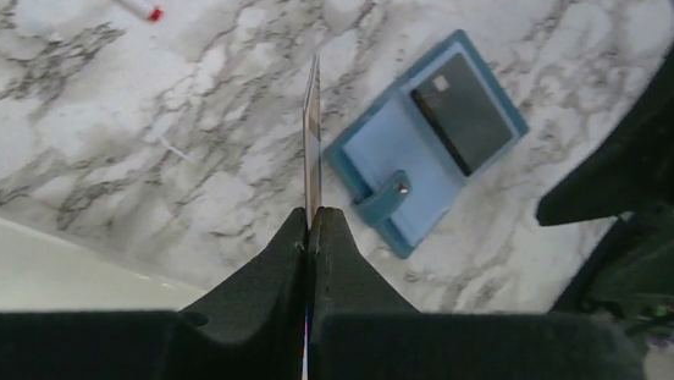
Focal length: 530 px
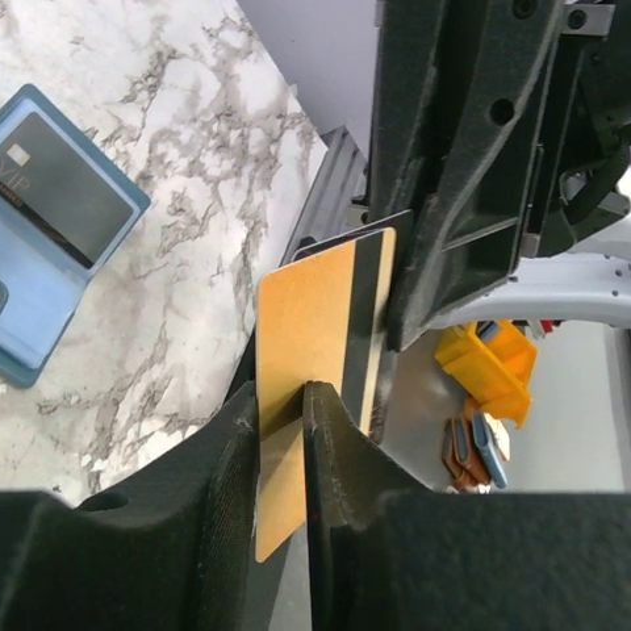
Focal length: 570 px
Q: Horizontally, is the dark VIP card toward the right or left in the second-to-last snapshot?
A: right
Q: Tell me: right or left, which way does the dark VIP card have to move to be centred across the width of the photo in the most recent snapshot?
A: right
